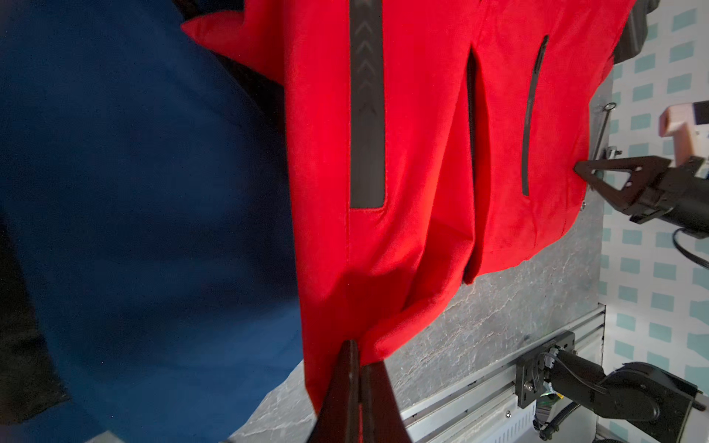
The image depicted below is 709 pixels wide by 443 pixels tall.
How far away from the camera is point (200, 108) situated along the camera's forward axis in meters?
0.114

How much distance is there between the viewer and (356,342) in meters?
0.089

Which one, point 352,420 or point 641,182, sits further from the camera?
point 641,182

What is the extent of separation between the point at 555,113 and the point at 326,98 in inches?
13.14

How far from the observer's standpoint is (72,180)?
99 millimetres

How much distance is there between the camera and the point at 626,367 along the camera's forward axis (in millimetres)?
343

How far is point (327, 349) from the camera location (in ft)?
0.303

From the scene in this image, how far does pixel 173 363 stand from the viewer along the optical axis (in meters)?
0.125

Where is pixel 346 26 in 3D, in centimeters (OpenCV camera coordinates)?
(-0.4, -6.2, 8.7)

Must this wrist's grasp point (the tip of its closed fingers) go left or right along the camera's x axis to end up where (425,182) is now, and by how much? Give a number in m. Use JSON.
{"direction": "right", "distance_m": 0.029}

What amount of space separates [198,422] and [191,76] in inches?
6.73

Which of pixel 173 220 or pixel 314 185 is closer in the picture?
pixel 314 185

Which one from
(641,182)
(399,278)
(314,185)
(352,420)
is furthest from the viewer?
(641,182)

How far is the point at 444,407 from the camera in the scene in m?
0.282

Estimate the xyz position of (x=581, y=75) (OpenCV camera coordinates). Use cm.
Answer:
(28.7, -16.8, 31.6)

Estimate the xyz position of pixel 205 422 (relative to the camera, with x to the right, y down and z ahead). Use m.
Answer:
(-0.088, 0.112, 0.142)

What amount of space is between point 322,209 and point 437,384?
0.273 meters

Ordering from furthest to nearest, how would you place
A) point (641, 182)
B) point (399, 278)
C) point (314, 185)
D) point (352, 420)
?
point (641, 182), point (399, 278), point (314, 185), point (352, 420)

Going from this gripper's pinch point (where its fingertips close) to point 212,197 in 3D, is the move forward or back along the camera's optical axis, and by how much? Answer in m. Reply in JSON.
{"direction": "forward", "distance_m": 0.028}

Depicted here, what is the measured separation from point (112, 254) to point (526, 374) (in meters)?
0.489

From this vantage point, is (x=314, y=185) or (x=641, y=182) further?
(x=641, y=182)

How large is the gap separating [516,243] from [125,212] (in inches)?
13.81

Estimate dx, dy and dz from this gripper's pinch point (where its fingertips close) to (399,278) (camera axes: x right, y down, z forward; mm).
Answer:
(19, -24, 16)

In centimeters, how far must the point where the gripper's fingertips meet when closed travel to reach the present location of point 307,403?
13.3

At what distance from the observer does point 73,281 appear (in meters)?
0.106

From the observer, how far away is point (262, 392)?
0.157 metres

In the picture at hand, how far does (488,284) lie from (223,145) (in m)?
0.325
